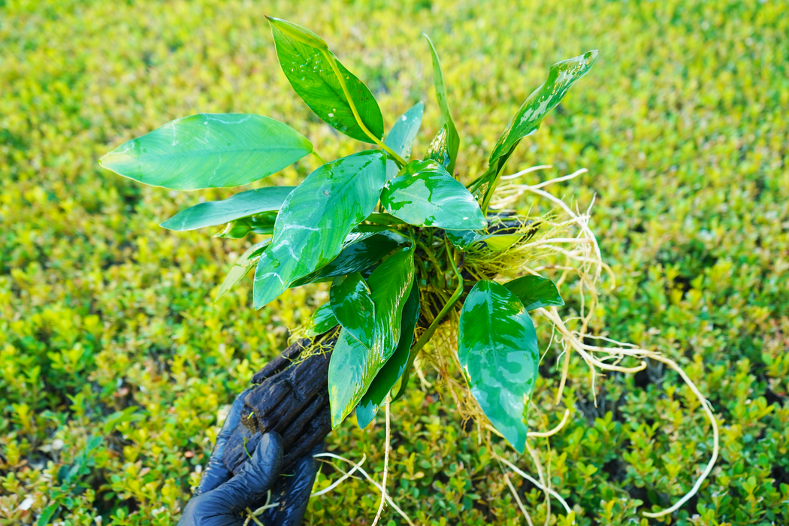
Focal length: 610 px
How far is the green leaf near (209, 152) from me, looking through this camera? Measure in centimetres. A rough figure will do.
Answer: around 37 centimeters
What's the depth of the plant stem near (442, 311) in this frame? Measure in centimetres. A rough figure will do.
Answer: around 37 centimeters
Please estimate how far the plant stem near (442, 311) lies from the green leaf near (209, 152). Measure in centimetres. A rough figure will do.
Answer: around 17 centimeters
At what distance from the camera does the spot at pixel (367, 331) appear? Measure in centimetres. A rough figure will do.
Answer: around 35 centimeters
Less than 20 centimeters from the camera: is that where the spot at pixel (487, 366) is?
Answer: no
